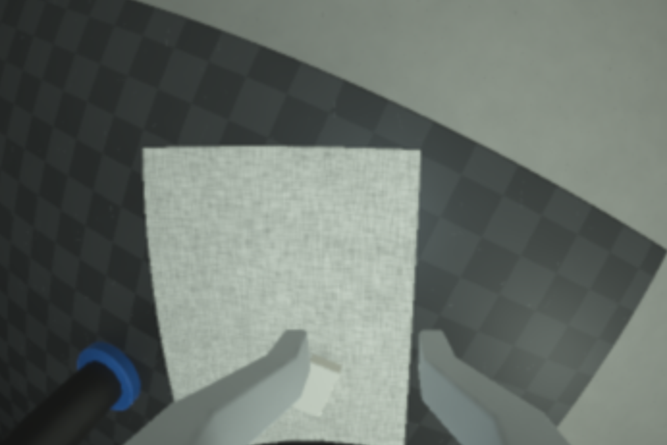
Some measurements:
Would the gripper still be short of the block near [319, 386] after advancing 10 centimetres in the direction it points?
yes

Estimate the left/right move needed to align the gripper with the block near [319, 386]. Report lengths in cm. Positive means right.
-6.5

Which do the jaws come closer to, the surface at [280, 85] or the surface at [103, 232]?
surface at [280, 85]

